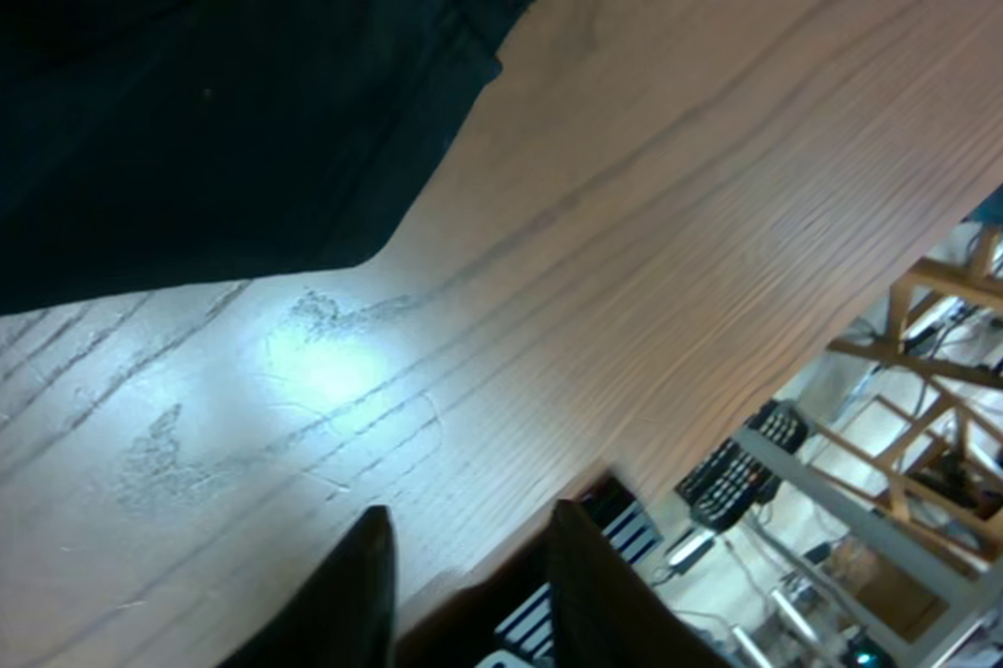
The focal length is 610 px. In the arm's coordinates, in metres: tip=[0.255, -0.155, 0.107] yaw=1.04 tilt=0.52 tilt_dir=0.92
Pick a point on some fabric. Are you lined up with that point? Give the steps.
Fabric: pixel (142, 145)
Spot straight below the gripper: (278, 283)
Gap right in the image ≈ -0.029 m
Gap up in the image ≈ 0.045 m
Image right, in the arm's axes = (cos(yaw), sin(yaw)) = (cos(1.04), sin(1.04)) = (0.506, 0.862)
Image up, in the arm's axes = (-sin(yaw), cos(yaw)) = (-0.862, 0.506)
Move = gap right × image right + gap up × image up = -0.029 × (0.506, 0.862) + 0.045 × (-0.862, 0.506) = (-0.053, -0.002) m
New position = tip + move = (0.255, -0.155) + (-0.053, -0.002) = (0.202, -0.157) m
Distance to move = √((-0.053)² + (-0.002)²) = 0.053 m
Lined up (within 0.02 m)? 0.053 ≥ 0.02, so no
